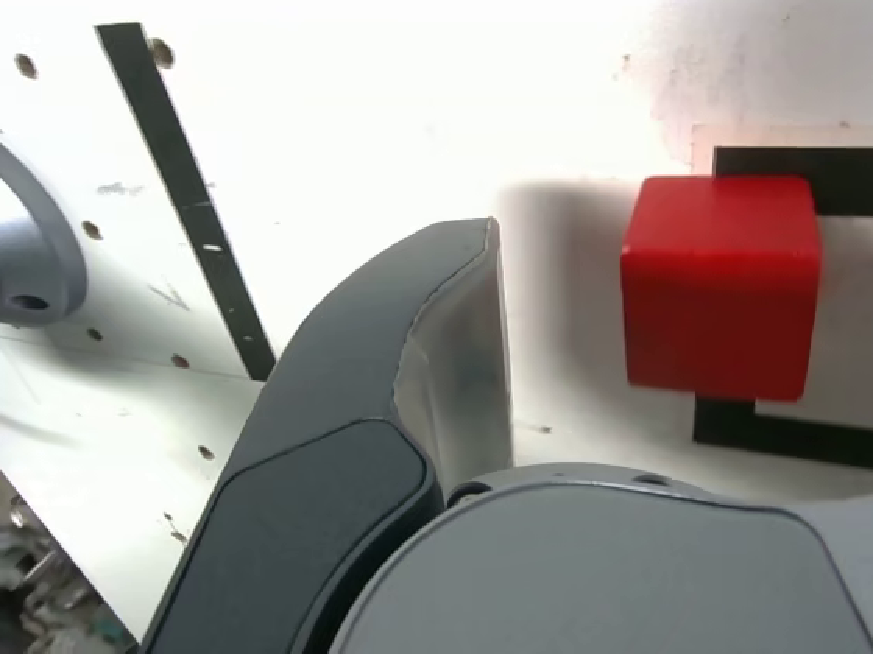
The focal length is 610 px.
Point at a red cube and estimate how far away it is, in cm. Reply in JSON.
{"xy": [721, 253], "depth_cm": 12.4}
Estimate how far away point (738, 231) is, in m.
0.130
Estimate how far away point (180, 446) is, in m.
0.328
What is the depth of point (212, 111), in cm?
19.8
